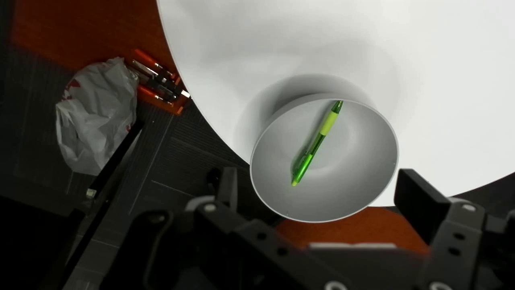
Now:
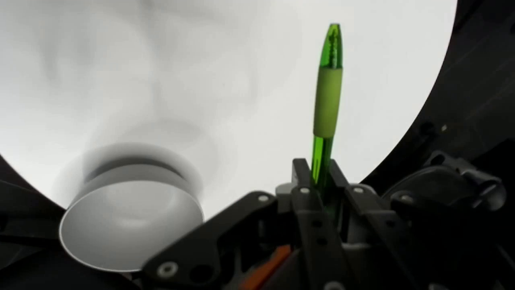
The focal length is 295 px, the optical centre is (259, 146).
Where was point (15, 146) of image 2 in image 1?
[205, 90]
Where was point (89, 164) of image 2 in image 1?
[266, 106]
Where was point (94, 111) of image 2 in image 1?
[272, 41]
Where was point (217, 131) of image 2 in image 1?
[401, 50]
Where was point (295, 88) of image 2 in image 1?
out of view
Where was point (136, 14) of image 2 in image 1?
out of view
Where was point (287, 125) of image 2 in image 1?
[495, 29]
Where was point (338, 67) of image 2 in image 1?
moved
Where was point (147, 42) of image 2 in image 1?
out of view
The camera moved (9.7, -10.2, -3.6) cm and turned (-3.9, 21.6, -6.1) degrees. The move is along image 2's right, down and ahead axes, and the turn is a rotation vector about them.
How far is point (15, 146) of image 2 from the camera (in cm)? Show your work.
Same point in image 1: (205, 90)
Lens distortion: small
Corrected for the turn = (205, 90) rotated by (3.9, -21.6, 6.1) degrees = (82, 45)
Disparity in y = 45 − 146 = -101 px
Pixels from centre = 45 − 146 = -101 px
Depth = (focal length × move down − pixels from centre × move ahead) / disparity = (295 × (-10.2) − (-101) × (-3.6)) / (-101) = (-3009 − 363.6) / (-101) = -3372.6 / (-101) = 33.4 cm
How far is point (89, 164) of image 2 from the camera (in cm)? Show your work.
Same point in image 1: (266, 106)
Lens distortion: small
Corrected for the turn = (266, 106) rotated by (3.9, -21.6, 6.1) degrees = (156, 77)
Disparity in y = 77 − 164 = -87 px
Pixels from centre = 77 − 146 = -69 px
Depth = (focal length × move down − pixels from centre × move ahead) / disparity = (295 × (-10.2) − (-69) × (-3.6)) / (-87) = (-3009 − 248.4) / (-87) = -3257.4 / (-87) = 37.4 cm
